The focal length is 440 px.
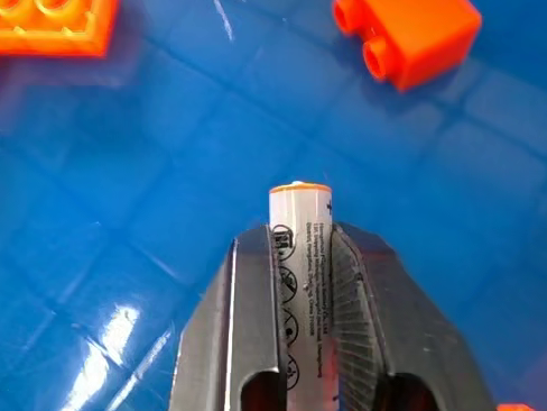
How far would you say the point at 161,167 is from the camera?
129 mm

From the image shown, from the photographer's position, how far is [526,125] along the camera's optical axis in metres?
0.12

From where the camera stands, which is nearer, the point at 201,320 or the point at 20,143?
the point at 201,320

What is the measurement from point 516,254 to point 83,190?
119 mm

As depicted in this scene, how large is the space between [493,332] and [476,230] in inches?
0.98

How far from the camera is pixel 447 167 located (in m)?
0.12

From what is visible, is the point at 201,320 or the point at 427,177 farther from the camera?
the point at 427,177

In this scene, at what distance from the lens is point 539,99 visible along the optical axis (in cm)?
12.3

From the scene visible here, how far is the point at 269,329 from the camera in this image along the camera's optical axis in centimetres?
6.4

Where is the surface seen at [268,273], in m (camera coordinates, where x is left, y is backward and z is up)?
(0.001, -0.078, -0.012)

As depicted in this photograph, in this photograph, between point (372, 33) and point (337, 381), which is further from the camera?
point (372, 33)

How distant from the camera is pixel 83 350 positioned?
0.380 feet

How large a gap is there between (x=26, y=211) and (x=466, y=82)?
0.13 meters

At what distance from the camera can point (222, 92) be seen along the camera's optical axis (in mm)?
134

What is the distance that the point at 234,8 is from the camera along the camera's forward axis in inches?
5.63

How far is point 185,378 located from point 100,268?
7.2cm

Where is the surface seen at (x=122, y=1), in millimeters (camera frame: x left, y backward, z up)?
(51, -146, 69)
